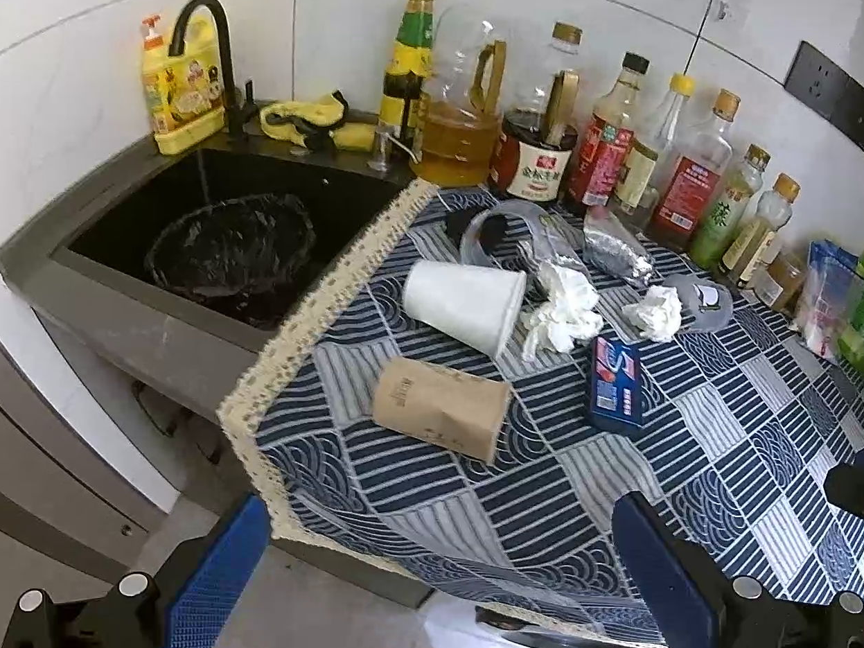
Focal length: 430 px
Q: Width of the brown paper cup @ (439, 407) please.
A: ~5.5 centimetres.
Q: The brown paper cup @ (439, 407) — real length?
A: ~8.8 centimetres.
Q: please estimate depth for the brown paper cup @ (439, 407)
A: ~27.9 centimetres.
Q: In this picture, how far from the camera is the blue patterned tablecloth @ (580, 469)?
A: ~31.9 centimetres.
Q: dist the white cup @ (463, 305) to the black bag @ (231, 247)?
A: ~47.6 centimetres.
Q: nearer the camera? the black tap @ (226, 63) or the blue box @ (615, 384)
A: The blue box.
